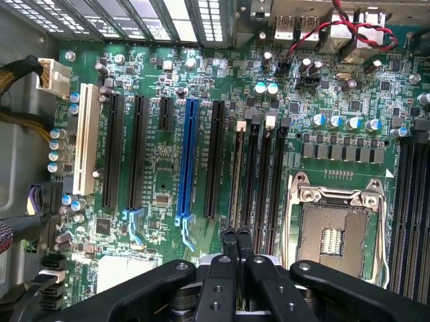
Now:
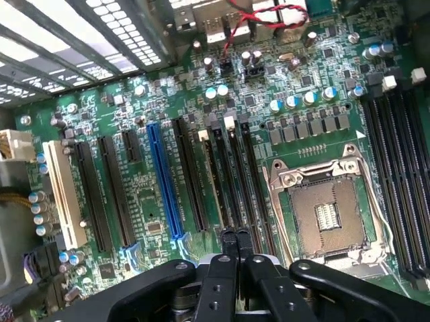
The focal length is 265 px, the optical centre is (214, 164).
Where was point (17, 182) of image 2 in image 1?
[43, 113]
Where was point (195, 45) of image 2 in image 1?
[260, 36]
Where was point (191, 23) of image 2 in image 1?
[266, 13]
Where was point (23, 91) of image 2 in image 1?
[78, 26]
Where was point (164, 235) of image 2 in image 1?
[169, 210]
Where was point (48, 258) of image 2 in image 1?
[52, 196]
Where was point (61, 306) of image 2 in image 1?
[50, 246]
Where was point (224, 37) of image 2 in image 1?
[291, 38]
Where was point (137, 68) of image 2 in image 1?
[196, 40]
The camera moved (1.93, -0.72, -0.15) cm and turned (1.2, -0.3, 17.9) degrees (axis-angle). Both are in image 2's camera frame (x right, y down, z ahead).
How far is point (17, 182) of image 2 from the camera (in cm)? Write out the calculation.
Same point in image 1: (43, 113)
Lens distortion: small
Without the rotation = (43, 113) rotated by (-1.2, 0.3, -17.9) degrees = (39, 173)
Parallax in x = 39 - 17 = 22 px
Pixels from centre = 39 - 214 = -175 px
Depth = (focal length * move right - pixels from centre * move ahead) / parallax = (265 * 1.93 - (-175) * (-0.15)) / 22 = (511.45 - 26.25) / 22 = 485.2 / 22 = 22.1 cm
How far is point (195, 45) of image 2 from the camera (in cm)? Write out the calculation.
Same point in image 1: (260, 36)
Lens distortion: small
Without the rotation = (260, 36) rotated by (-1.2, 0.3, -17.9) degrees = (221, 35)
Parallax in x = 221 - 195 = 26 px
Pixels from centre = 221 - 214 = 7 px
Depth = (focal length * move right - pixels from centre * move ahead) / parallax = (265 * 1.93 - 7 * (-0.15)) / 26 = (511.45 - (-1.05)) / 26 = 512.5 / 26 = 19.7 cm
